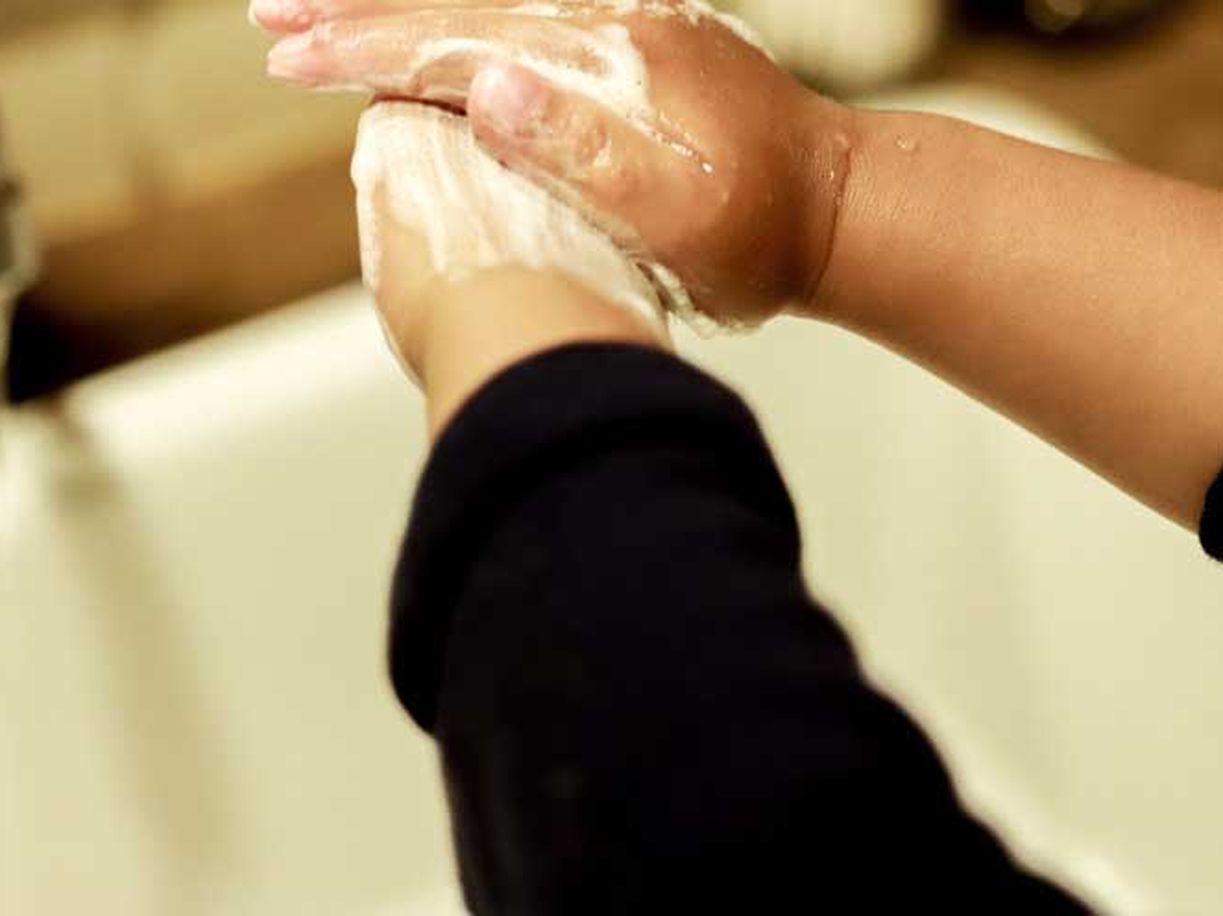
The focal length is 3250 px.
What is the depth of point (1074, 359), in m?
0.63
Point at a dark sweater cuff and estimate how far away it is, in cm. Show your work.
Position in the image: (538, 449)
Edge pixels: (392, 591), (699, 370)
Apparent size = √((699 - 392)² + (591 - 370)²) = 378 px
Actual size ≈ 6.5 cm
Depth = focal length × actual size / apparent size = 3250 × 6.5 / 378 = 55.9 cm
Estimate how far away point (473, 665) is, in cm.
54.3
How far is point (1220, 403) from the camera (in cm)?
62.2
